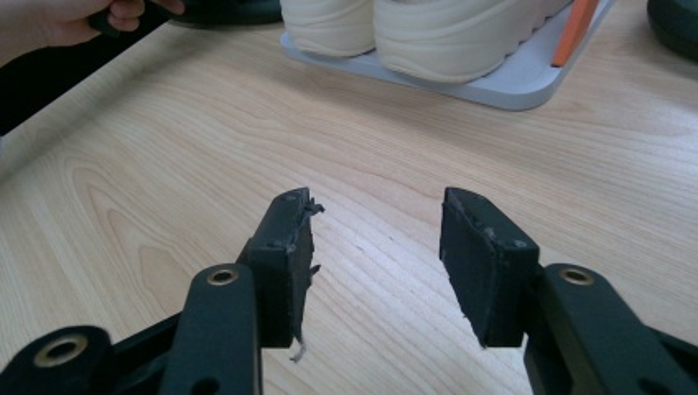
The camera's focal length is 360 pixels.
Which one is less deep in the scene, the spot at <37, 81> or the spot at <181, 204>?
The spot at <181, 204>.

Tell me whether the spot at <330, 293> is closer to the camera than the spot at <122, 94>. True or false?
True.

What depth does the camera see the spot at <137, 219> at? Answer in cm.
25.6 centimeters.

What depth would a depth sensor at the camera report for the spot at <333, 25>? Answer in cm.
25.6 centimeters.

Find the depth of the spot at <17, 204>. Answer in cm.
31.3 centimeters.

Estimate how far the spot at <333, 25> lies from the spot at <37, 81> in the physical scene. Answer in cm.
41.7 centimeters.

